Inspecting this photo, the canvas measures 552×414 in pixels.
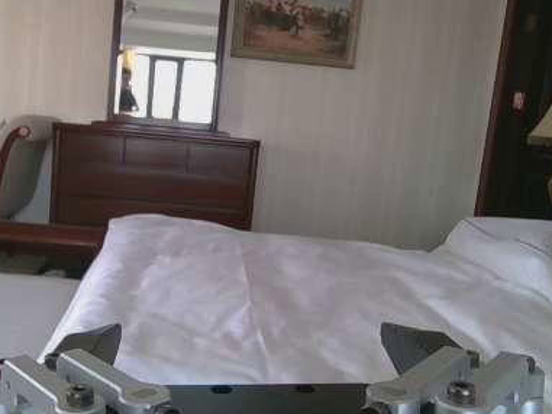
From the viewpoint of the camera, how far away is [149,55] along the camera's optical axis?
11.328ft

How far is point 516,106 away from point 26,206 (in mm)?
3124

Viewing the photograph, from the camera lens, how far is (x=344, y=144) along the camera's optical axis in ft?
12.356

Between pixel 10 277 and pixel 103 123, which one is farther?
pixel 103 123

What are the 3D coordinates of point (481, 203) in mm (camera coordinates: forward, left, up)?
(3819, -1318, 23)

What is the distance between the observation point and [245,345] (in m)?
0.823

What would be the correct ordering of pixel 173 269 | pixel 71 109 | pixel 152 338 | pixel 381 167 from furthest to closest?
pixel 381 167, pixel 71 109, pixel 173 269, pixel 152 338

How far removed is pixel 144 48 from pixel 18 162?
3.529 feet

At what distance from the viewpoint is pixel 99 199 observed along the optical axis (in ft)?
10.174

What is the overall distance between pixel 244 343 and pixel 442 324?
413 mm

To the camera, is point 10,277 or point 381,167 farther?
point 381,167

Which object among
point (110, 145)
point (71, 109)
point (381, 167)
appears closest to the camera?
point (110, 145)

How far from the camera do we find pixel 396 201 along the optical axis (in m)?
3.872

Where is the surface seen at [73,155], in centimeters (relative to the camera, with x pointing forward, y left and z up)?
(304.5, 111.4, 28.2)

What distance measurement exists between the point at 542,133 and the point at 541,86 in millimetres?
1230

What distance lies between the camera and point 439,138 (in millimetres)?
3856

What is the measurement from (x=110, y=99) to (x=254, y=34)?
38.61 inches

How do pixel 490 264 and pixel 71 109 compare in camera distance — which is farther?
pixel 71 109

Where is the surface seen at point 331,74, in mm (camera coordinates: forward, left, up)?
(3689, -345, 846)

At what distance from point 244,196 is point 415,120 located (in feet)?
4.344

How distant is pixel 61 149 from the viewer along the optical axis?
3.030m

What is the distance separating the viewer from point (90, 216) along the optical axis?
3.107 metres

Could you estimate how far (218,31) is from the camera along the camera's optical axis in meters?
3.495
